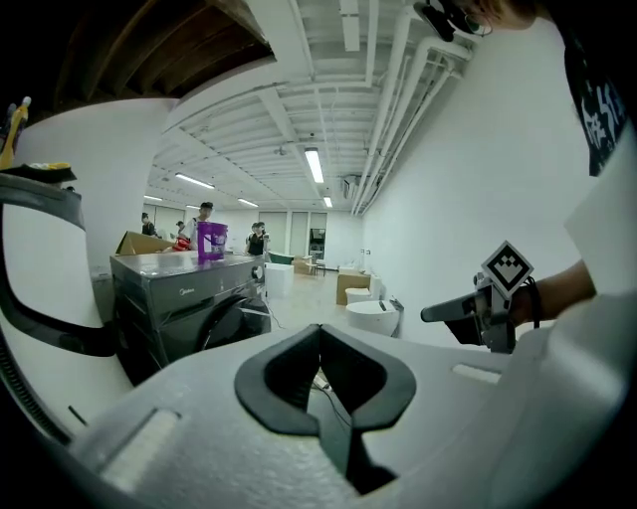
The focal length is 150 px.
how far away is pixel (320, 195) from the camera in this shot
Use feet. 13.8 feet
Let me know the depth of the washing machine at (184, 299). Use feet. 1.1 feet
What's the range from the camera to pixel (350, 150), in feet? 7.3 feet
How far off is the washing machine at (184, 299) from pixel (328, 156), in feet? 8.6 feet
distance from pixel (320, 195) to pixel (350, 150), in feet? 6.7 feet
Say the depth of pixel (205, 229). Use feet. 2.1 feet
